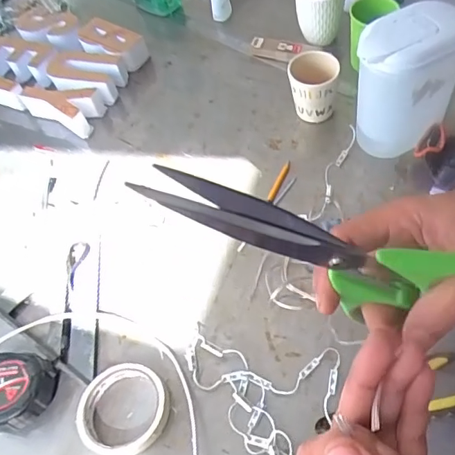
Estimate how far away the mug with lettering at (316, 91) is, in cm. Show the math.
Edges: (313, 50), (313, 123)
True span ~ 11.2 cm
Span in the image = 123 - 50 = 73 px
Focal length ~ 490 px
Distance from the camera = focal length * true span / span in the image = 490 * 11.2 / 73 = 75.2 cm
